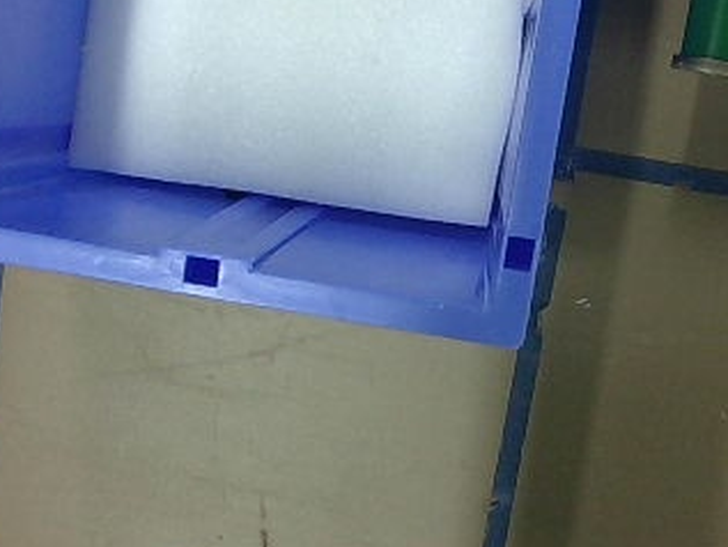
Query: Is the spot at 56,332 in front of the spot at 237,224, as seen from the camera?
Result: No
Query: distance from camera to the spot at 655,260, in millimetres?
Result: Roughly 441 millimeters
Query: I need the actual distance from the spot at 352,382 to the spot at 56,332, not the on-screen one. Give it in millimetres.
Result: Roughly 133 millimeters
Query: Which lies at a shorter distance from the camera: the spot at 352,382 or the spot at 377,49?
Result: The spot at 377,49
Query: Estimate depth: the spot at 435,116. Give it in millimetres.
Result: Roughly 409 millimeters
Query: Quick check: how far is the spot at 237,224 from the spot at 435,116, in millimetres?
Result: Roughly 88 millimeters
